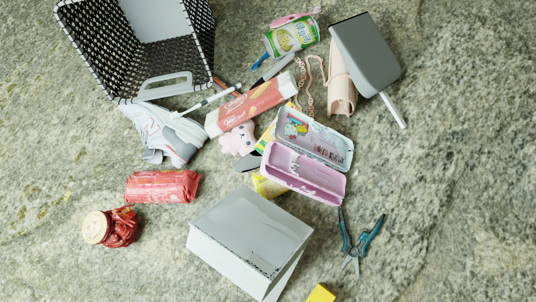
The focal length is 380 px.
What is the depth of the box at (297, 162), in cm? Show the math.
Edge pixels: (264, 148), (346, 182)
Actual span ≈ 17.8 cm
Span in the image = √((346 - 264)² + (182 - 148)²) = 89 px
Depth = focal length · actual span / span in the image = 380 · 17.8 / 89 = 76.0 cm
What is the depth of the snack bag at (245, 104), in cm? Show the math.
Edge pixels: (204, 129), (295, 80)
Actual span ≈ 23.0 cm
Span in the image = √((295 - 204)² + (129 - 80)²) = 103 px
Depth = focal length · actual span / span in the image = 380 · 23.0 / 103 = 84.9 cm
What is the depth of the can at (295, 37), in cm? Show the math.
Edge pixels: (266, 48), (318, 27)
Actual span ≈ 13.3 cm
Span in the image = √((318 - 266)² + (48 - 27)²) = 56 px
Depth = focal length · actual span / span in the image = 380 · 13.3 / 56 = 90.2 cm
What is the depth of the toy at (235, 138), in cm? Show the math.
Edge pixels: (218, 140), (257, 140)
Actual span ≈ 8.7 cm
Span in the image = 257 - 218 = 39 px
Depth = focal length · actual span / span in the image = 380 · 8.7 / 39 = 84.8 cm
